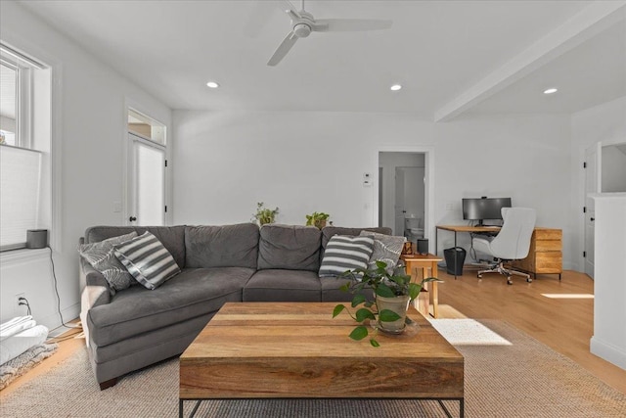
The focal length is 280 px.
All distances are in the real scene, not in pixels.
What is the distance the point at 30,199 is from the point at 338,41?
3009mm

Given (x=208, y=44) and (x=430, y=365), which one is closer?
(x=430, y=365)

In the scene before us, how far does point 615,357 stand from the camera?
1893mm

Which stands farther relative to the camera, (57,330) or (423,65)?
(423,65)

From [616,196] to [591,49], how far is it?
1.84 meters

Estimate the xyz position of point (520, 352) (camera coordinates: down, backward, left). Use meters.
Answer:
(1.05, -2.04, -1.51)

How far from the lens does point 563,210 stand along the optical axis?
4.78 m

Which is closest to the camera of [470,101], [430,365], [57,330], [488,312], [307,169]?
[430,365]

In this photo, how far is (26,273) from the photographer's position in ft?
7.27

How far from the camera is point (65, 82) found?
2.58m

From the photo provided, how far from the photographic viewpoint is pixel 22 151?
89.9 inches

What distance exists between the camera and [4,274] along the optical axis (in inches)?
80.7

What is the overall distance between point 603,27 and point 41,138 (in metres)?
4.68

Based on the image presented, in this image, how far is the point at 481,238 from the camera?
4.36 meters

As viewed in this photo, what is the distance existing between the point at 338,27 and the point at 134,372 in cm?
265

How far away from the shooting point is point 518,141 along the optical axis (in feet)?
15.7

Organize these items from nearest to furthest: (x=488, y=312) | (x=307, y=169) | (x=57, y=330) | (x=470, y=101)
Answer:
(x=57, y=330) < (x=488, y=312) < (x=470, y=101) < (x=307, y=169)

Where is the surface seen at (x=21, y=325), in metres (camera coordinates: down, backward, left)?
(0.81, -1.94, 2.02)

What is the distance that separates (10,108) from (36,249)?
46.3 inches

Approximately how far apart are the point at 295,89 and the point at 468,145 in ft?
10.2

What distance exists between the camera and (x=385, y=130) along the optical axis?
4785 millimetres

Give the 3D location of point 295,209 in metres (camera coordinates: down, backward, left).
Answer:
(0.02, -4.75, 0.29)

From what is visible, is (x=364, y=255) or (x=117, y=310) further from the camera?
(x=364, y=255)
